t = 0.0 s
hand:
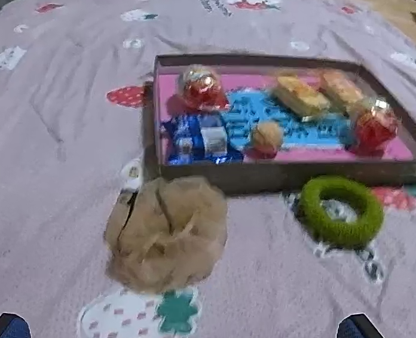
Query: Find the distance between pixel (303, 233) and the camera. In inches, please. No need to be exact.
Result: 12
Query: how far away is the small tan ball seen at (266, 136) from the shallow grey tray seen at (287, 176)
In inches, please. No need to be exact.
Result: 2
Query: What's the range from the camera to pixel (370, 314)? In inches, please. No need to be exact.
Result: 9
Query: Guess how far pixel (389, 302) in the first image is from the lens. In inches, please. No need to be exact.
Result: 9
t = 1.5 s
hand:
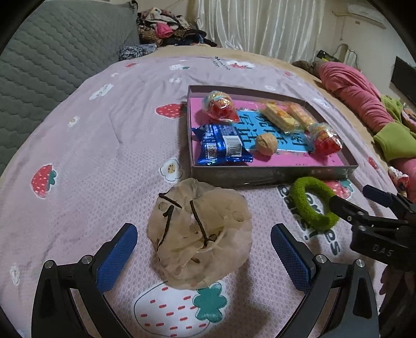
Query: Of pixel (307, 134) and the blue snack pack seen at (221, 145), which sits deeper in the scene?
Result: pixel (307, 134)
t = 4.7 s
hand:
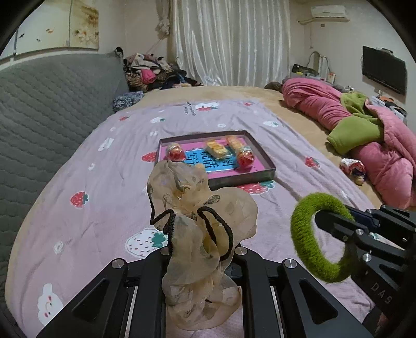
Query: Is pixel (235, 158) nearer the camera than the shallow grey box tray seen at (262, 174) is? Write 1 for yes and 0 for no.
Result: 0
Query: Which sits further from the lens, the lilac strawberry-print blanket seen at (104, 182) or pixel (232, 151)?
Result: pixel (232, 151)
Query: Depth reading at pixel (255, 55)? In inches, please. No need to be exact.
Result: 82
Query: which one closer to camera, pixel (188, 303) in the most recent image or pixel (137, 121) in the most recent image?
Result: pixel (188, 303) in the most recent image
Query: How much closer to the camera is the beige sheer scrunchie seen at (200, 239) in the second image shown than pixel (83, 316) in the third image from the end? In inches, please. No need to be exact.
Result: 4
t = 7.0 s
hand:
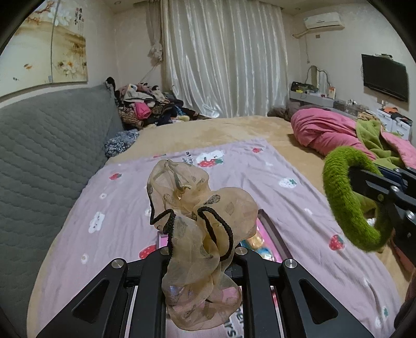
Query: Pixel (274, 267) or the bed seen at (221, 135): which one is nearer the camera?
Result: pixel (274, 267)
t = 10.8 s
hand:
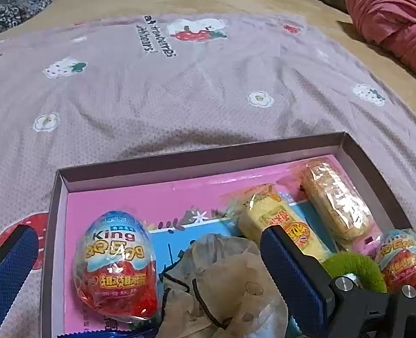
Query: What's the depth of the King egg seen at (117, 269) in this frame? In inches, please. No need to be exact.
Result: 6
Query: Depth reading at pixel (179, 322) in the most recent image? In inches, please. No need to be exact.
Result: 5
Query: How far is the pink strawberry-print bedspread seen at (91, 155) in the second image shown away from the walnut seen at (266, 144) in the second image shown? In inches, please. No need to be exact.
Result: 10
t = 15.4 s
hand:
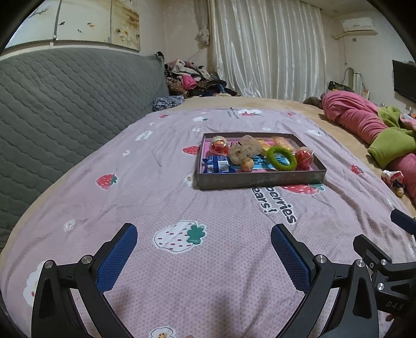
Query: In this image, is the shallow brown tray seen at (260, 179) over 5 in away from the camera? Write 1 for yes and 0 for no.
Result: 1
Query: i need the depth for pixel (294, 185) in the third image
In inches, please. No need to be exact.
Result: 14
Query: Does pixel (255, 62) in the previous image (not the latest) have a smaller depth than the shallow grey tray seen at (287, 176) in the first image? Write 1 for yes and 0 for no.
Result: 0
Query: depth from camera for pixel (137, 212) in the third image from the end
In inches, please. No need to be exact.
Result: 20
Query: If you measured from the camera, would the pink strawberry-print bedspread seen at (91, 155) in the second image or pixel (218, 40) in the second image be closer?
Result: pink strawberry-print bedspread seen at (91, 155) in the second image
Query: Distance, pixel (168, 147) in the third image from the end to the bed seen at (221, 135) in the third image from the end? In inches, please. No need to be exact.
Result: 14
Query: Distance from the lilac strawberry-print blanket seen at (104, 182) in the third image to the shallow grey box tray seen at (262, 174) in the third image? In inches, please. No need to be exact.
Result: 17
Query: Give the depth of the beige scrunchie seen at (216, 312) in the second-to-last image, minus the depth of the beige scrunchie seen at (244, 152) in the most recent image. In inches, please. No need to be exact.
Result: -9
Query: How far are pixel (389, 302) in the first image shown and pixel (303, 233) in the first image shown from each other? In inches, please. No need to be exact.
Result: 4
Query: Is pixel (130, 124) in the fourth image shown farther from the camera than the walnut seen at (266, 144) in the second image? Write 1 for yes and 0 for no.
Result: 1
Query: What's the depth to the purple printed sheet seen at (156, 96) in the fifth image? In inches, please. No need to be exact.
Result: 13
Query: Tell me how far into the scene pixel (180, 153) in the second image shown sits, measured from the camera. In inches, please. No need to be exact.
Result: 8
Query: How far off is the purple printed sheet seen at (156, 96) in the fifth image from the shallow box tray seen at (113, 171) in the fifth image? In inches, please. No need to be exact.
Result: 5
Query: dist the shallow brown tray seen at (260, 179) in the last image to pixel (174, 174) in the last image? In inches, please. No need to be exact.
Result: 7
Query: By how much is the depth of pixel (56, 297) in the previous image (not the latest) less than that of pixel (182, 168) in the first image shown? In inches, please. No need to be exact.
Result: 6
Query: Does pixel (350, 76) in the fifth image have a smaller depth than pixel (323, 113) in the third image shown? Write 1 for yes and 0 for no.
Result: 1
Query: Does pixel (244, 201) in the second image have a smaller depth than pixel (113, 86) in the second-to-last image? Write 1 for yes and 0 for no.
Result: 1
